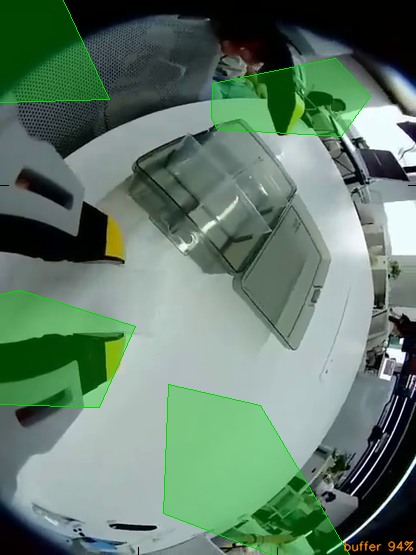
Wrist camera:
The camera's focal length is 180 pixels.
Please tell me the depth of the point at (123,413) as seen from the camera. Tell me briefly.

Maybe 5.3 inches.

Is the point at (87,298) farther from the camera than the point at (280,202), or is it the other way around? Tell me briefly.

It's the point at (280,202).

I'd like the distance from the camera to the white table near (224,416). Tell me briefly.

It's about 7.8 inches away.

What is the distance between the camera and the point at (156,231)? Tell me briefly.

Estimated at 6.0 inches.

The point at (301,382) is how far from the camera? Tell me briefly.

About 11.4 inches.

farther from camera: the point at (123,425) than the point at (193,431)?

no

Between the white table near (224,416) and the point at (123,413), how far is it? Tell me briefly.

It's about 5.1 inches.

